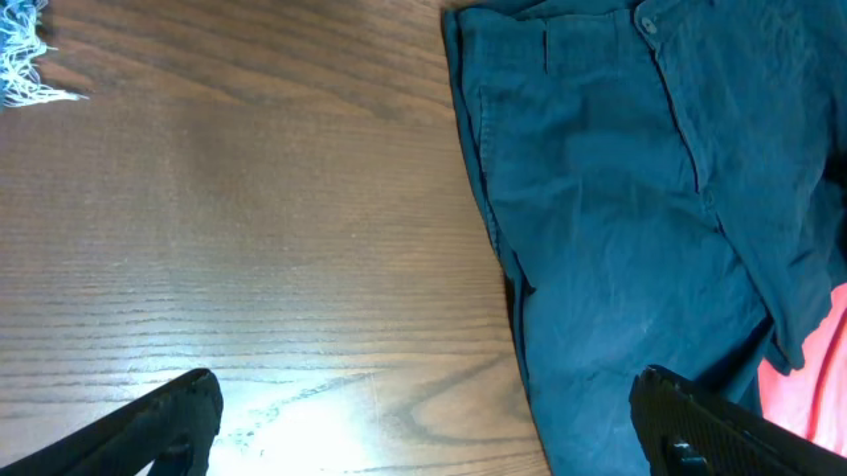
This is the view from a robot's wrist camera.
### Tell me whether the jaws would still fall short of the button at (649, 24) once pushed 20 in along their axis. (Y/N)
N

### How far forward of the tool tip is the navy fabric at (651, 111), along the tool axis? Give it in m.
Approximately 0.320 m.

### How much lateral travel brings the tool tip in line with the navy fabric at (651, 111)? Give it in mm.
For the navy fabric at (651, 111): 199 mm right.

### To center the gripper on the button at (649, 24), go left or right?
The answer is right.

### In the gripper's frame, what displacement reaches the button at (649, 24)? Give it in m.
Go 0.194 m right, 0.076 m up and 0.348 m forward.

